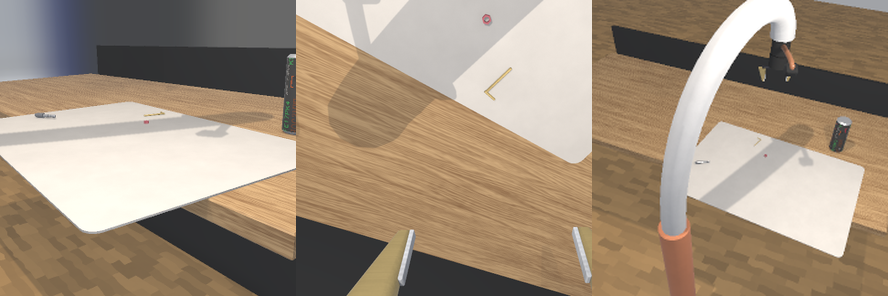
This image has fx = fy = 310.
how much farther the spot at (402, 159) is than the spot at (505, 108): 7.5 cm.
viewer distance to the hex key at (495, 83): 40.8 cm.
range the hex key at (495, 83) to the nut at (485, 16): 8.6 cm.
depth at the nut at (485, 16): 35.8 cm.
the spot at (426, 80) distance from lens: 42.0 cm.
